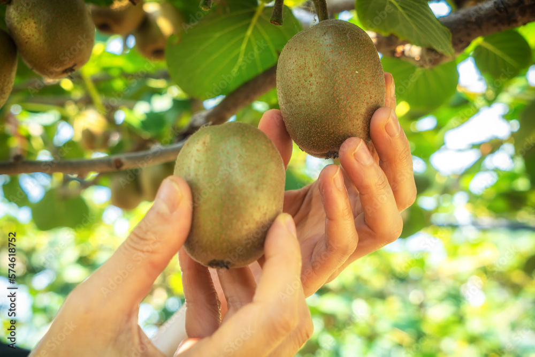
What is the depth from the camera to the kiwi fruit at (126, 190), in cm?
162.1
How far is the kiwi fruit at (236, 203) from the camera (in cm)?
29.5
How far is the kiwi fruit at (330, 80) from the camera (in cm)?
32.3
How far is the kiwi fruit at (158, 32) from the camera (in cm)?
60.4
